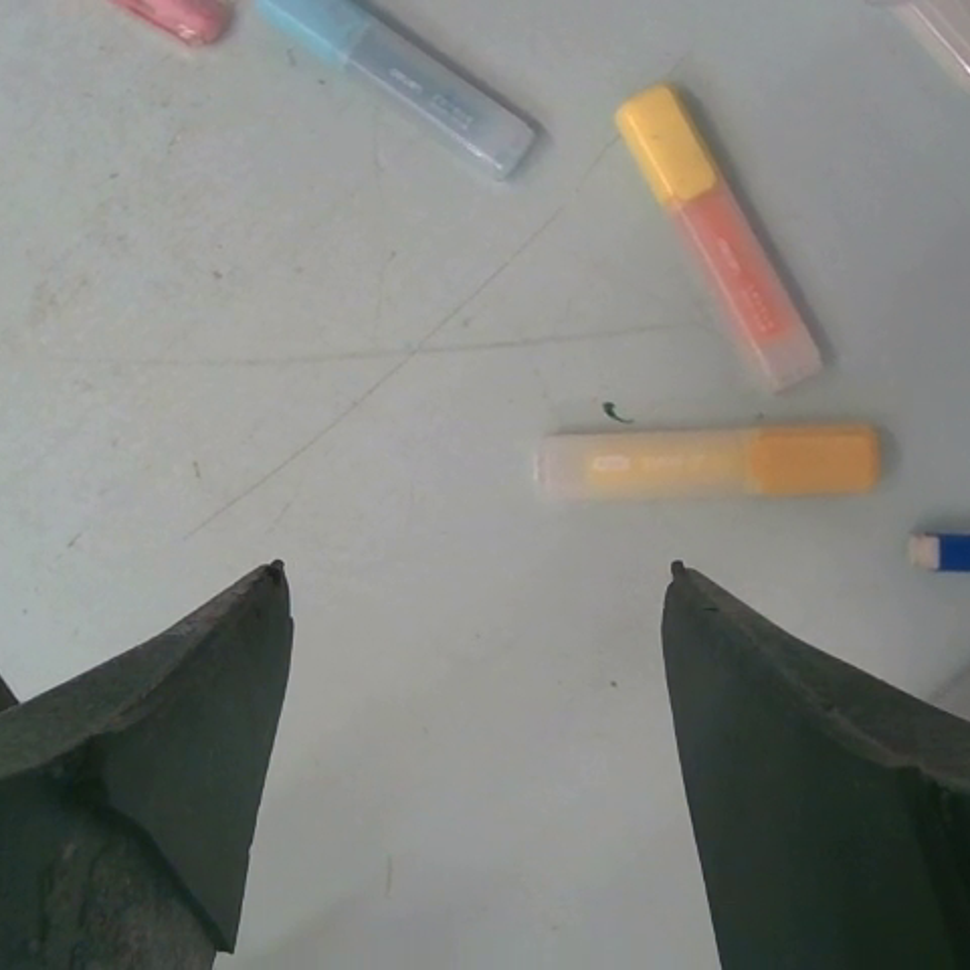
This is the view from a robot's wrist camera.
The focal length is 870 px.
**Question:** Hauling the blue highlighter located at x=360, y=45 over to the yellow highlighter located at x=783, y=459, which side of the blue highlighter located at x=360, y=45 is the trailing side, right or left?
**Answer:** left

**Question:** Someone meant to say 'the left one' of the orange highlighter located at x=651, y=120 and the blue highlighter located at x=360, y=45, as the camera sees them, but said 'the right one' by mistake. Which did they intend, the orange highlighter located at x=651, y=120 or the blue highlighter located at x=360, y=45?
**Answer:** the blue highlighter

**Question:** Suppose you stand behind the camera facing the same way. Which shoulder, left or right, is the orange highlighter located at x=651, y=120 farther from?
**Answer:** left

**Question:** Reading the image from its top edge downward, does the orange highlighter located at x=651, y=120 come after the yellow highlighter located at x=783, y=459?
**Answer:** no

